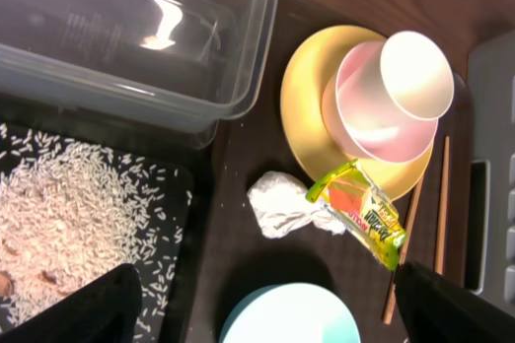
### In the camera frame (x right, y up, z backward), what are the coordinates of the yellow-green wrapper if the origin is placed at the point where the gripper's fingertips meet? Use centimetres.
(7.0, 1.2, -18.4)

